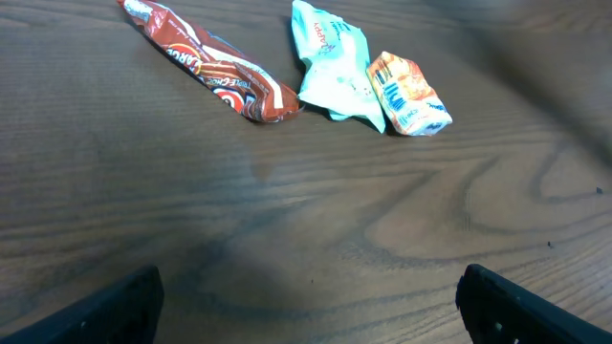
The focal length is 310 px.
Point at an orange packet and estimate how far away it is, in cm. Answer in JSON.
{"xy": [407, 94], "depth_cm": 25.4}
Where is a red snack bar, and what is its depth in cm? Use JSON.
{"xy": [207, 74], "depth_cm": 22.7}
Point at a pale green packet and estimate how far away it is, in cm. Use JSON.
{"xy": [334, 58], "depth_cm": 26.0}
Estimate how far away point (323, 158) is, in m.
0.24
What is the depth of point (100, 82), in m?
0.22
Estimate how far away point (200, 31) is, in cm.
23.3
